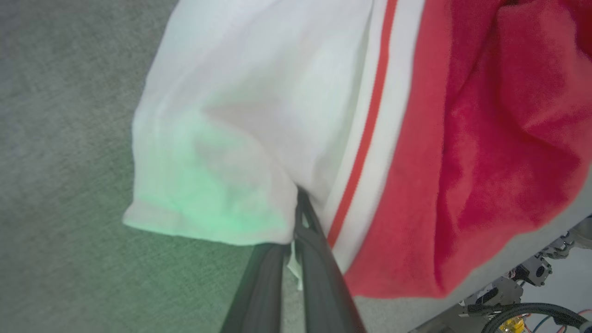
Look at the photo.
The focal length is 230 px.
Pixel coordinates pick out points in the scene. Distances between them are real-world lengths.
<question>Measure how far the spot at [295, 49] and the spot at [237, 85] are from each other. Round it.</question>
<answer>approximately 0.03 m</answer>
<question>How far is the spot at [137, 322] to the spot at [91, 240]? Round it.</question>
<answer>approximately 0.04 m</answer>
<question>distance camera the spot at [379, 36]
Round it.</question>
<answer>approximately 0.09 m</answer>
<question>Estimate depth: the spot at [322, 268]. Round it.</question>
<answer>approximately 0.06 m</answer>
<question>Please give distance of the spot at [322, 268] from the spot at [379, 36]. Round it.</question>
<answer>approximately 0.09 m</answer>
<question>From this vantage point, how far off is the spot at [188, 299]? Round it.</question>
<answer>approximately 0.10 m</answer>
